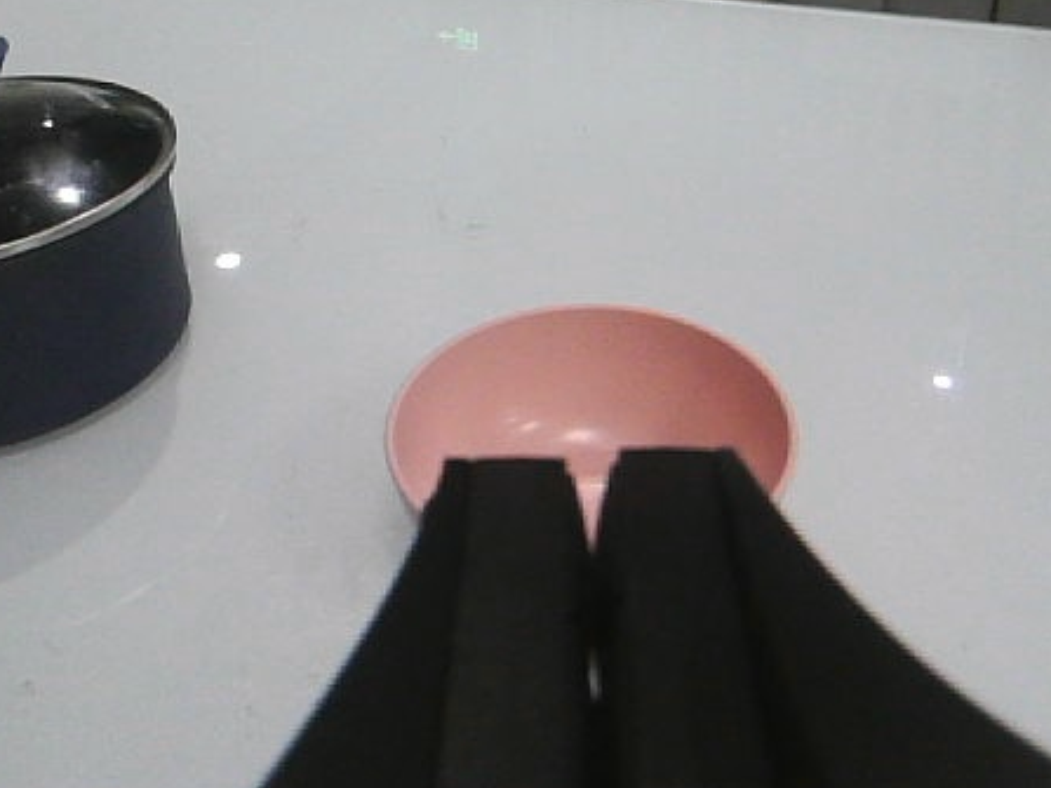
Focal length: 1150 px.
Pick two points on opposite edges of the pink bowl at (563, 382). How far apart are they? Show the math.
Real span ≈ 13.1 cm
Opposite edges: (391, 418), (791, 418)
Apparent span = 791 − 391 = 400 px
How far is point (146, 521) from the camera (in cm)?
42.2
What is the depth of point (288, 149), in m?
0.687
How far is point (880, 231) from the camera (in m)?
0.602
